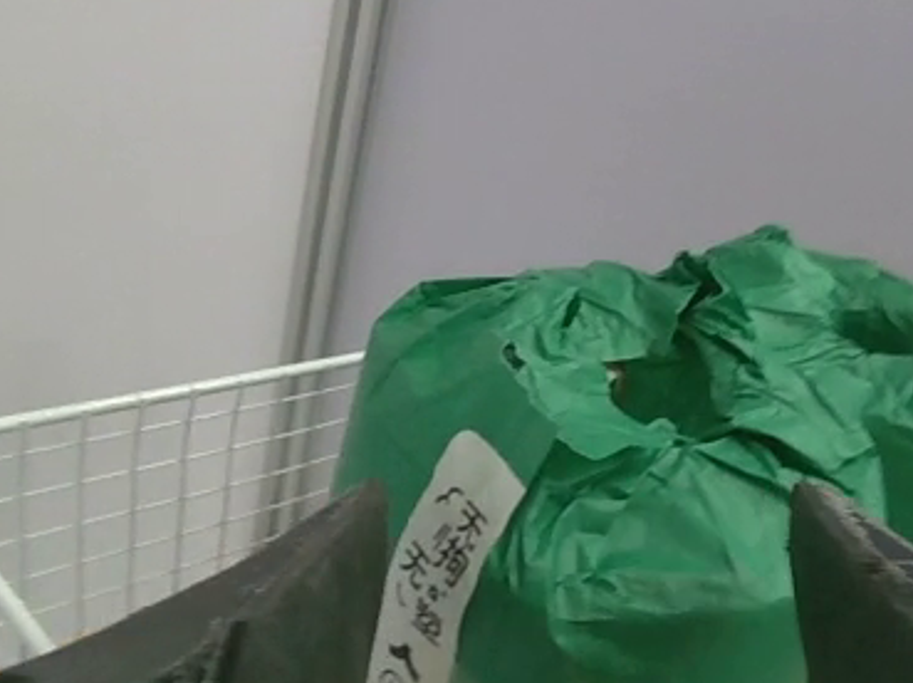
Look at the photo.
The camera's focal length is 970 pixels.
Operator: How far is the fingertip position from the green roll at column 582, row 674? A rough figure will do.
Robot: The distance separating the green roll at column 582, row 674 from the fingertips is 0.03 m.
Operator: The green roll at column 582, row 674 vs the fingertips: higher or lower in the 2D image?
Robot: In the 2D image, the green roll at column 582, row 674 appears lower than the fingertips.
